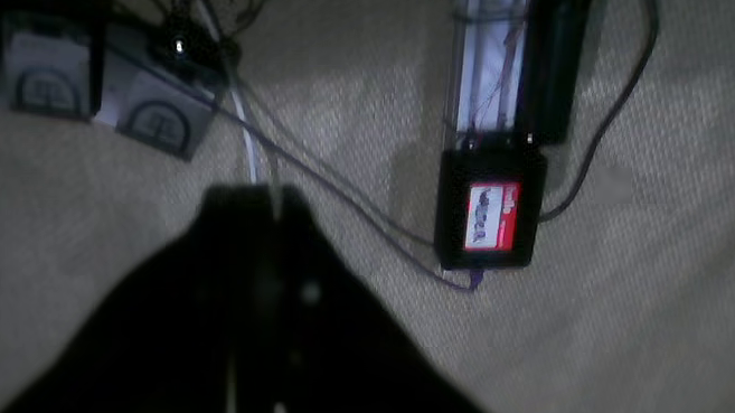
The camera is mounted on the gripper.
300 mm: is the spot at pixel <390, 256> farther than that from the camera?
Yes.

Do you have the red label in sight?
Yes.

What depth would a depth sensor at the camera report for the spot at pixel <403, 84>?
About 631 mm.

